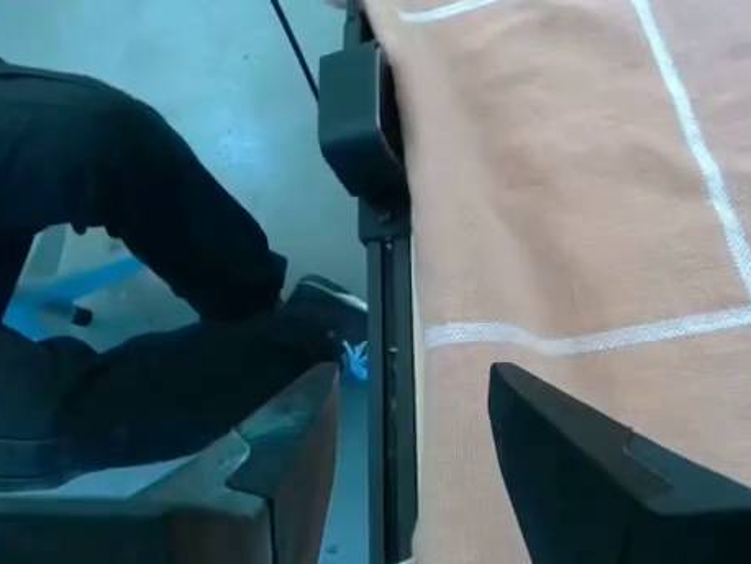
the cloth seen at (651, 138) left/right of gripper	right
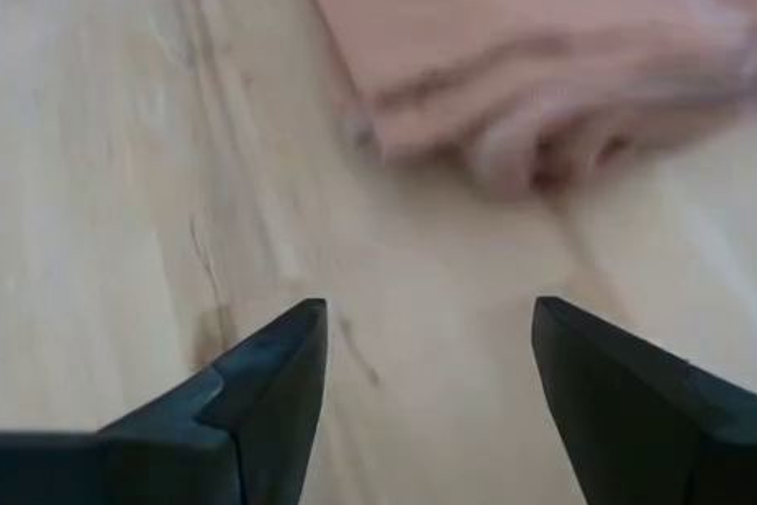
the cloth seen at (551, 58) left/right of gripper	right
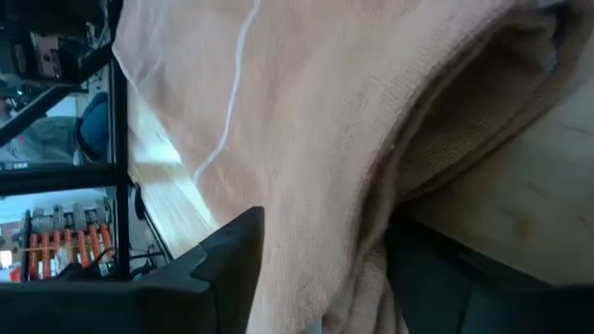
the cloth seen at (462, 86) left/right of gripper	right
